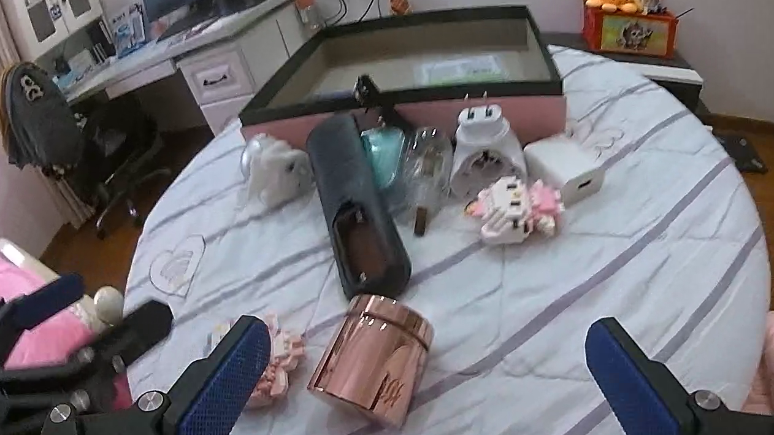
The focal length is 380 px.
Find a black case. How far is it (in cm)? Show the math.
Location: (362, 205)
Endpoints: (324, 218), (386, 199)
Span in pixels = sqrt((386 - 324)^2 + (218 - 199)^2) = 65 px
Real span ≈ 4.3 cm
Depth = focal length * real span / span in pixels = 380 * 4.3 / 65 = 25.1 cm
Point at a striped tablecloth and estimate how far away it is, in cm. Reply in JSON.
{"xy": [586, 284], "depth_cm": 19.9}
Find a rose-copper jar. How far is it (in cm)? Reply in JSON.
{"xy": [370, 361], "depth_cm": 15.3}
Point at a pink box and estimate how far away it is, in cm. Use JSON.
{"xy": [543, 115], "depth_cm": 27.8}
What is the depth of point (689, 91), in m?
1.001
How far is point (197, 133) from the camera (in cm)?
207.9
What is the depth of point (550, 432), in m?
0.146
